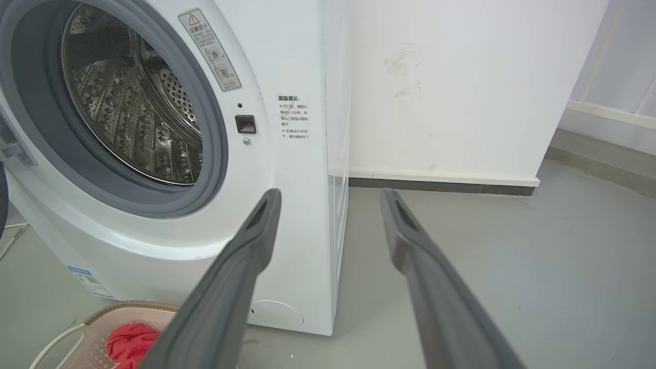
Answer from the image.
**Ranking the white wall located at column 451, row 87 and the dark skirting strip located at column 440, row 185 by distance from the camera, which comes out farther?**
the dark skirting strip

**Ranking the point at column 530, row 348 and the point at column 327, row 140 by distance from the camera, which comes out farther?**
the point at column 530, row 348

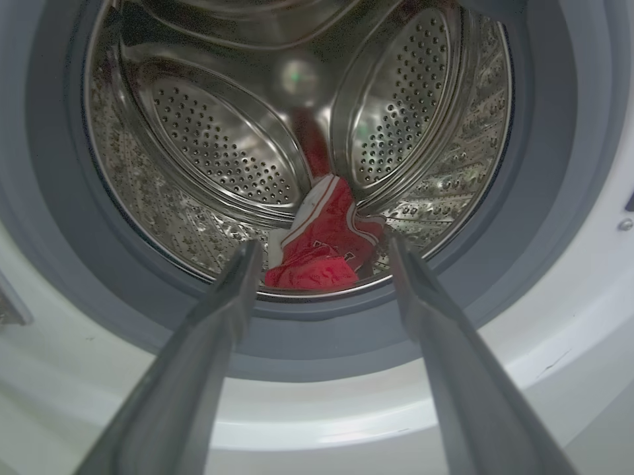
**Ranking the drum located at column 208, row 144 and the point at column 119, row 258 by distance from the camera, which comes out farther?**
the drum located at column 208, row 144

**Ranking the point at column 77, row 279 and the point at column 240, row 374 by distance from the camera, which comes out farther?**
the point at column 240, row 374

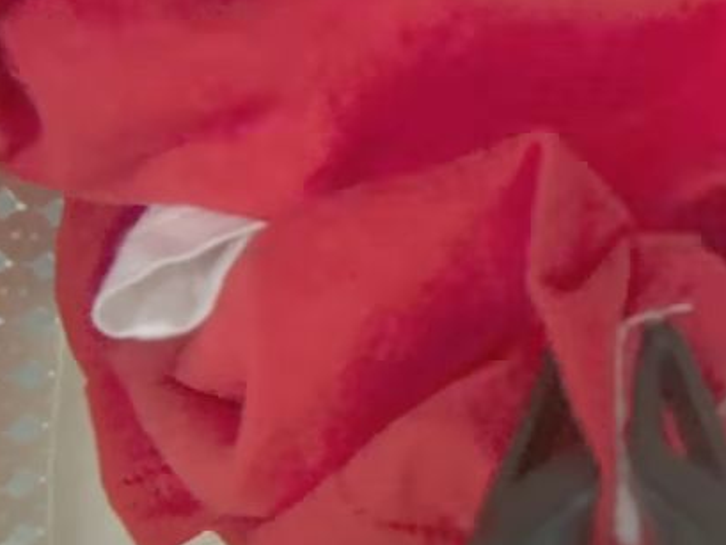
**Ranking the point at column 693, row 137 and the point at column 18, row 304 by distance from the camera, which comes out farther?**
the point at column 18, row 304

**Ranking the point at column 714, row 173 and the point at column 29, row 213 by distance from the camera, which comes out farther?**
the point at column 29, row 213

